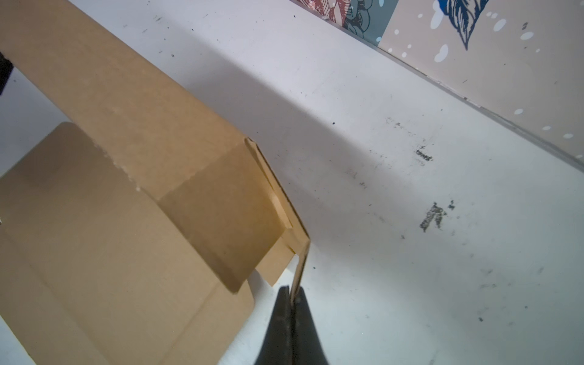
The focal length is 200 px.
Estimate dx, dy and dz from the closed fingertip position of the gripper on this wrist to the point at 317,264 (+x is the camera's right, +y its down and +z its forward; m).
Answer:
(0.035, 0.052, 0.171)

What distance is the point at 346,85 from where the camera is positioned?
0.37 m

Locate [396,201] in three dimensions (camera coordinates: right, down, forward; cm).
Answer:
(15.4, 3.0, 30.0)

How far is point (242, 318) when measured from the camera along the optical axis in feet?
0.79

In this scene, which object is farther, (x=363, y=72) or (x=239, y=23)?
(x=239, y=23)

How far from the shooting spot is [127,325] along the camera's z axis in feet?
0.74

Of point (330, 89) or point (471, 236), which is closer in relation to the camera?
point (471, 236)

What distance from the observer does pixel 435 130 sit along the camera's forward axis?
1.132 feet

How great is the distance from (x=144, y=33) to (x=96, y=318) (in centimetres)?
43.9

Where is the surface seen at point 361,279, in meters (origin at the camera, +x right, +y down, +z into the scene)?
(0.089, 0.120, 0.262)

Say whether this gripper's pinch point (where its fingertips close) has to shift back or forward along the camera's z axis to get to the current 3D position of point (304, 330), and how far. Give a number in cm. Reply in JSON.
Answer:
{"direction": "back", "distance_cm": 2.7}

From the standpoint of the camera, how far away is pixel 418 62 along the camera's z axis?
40.6cm

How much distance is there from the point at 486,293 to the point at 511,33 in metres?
0.35

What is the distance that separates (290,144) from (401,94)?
223 mm

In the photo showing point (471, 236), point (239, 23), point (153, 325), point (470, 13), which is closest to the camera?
point (153, 325)

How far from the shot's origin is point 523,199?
0.31 metres

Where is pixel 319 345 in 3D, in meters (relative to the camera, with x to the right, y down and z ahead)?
(0.009, 0.048, 0.063)

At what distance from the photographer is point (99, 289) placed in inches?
9.28

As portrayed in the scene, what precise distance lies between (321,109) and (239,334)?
1.049 ft

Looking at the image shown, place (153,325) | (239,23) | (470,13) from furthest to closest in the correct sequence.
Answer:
(239,23)
(470,13)
(153,325)

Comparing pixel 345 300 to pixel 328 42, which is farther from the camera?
pixel 328 42

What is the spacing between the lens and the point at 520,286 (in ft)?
0.88

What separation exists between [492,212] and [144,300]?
0.48m

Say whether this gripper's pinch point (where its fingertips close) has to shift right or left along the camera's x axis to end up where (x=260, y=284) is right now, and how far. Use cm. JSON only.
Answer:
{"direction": "left", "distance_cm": 3.7}

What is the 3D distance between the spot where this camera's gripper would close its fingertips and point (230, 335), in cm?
19.3

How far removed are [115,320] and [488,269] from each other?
1.517 feet

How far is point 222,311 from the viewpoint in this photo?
240mm
